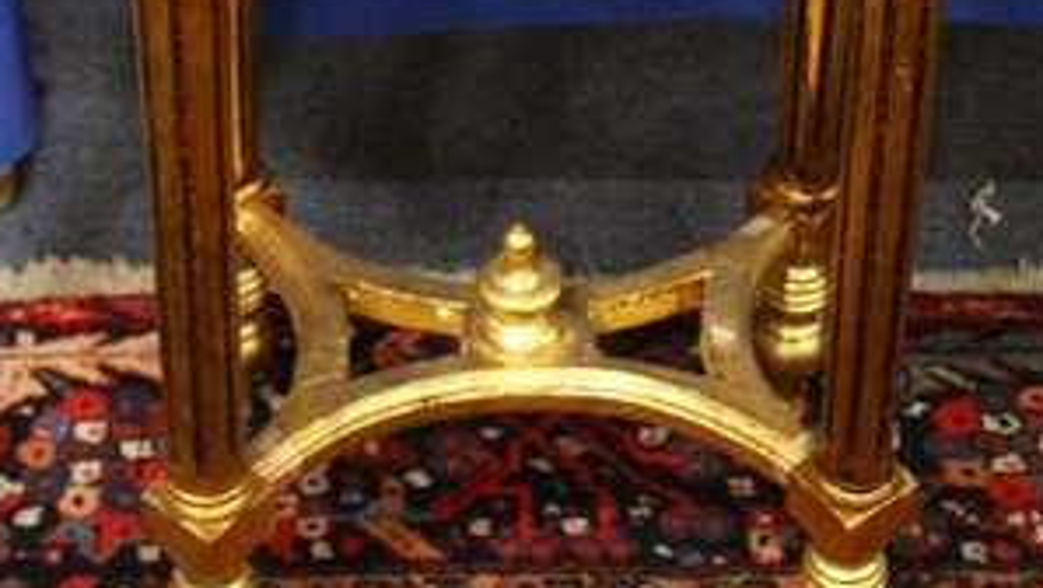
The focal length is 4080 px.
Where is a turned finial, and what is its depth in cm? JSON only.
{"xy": [519, 306], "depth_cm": 264.2}
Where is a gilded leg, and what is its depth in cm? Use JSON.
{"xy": [190, 215], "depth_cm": 237.4}
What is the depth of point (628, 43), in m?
3.265
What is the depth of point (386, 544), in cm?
272.9
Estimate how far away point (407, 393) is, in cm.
260.3
